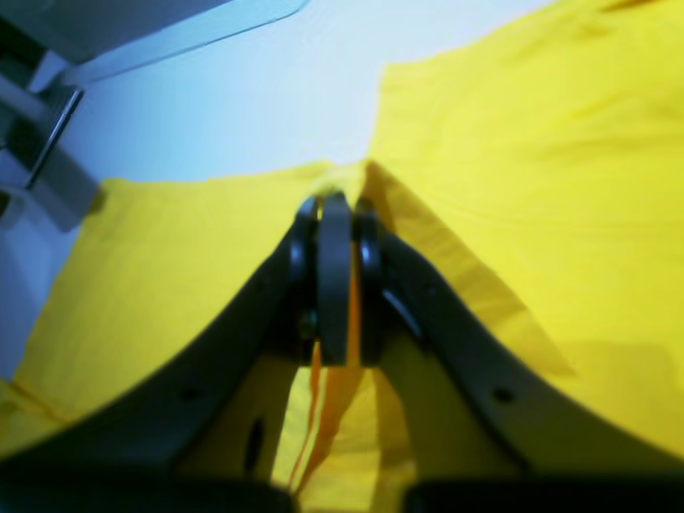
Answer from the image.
**Question:** I'd like the distance from the camera to the spot at pixel [535, 388]. Answer in a sentence.
**Answer:** It's 0.060 m away.

**Question:** what depth is the spot at pixel [297, 158] at
Tell me briefly.
**Answer:** Around 0.363 m.

**Question:** Give an estimate of the distance between the spot at pixel [297, 158] and the spot at pixel [179, 148]. Tell me briefly.
**Answer:** roughly 0.212 m

